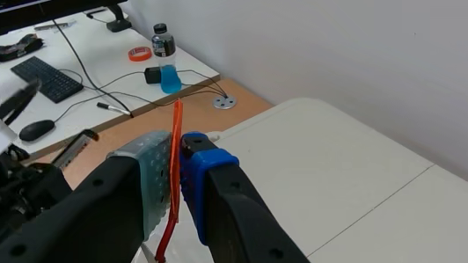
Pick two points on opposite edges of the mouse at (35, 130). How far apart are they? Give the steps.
Physical size: about 11.0 cm
Edges: (19, 138), (54, 121)
Apparent size = sqrt((54 - 19)^2 + (138 - 121)^2) = 39 px
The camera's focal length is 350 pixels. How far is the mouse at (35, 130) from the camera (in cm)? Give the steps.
Distance = focal length * physical size / apparent size = 350 * 11.0 / 39 = 98.7 cm
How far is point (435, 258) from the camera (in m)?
0.409
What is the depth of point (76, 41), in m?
1.570
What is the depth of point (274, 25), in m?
0.888
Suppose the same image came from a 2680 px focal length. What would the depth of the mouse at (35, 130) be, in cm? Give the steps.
Distance = focal length * physical size / apparent size = 2680 * 11.0 / 39 = 755.9 cm
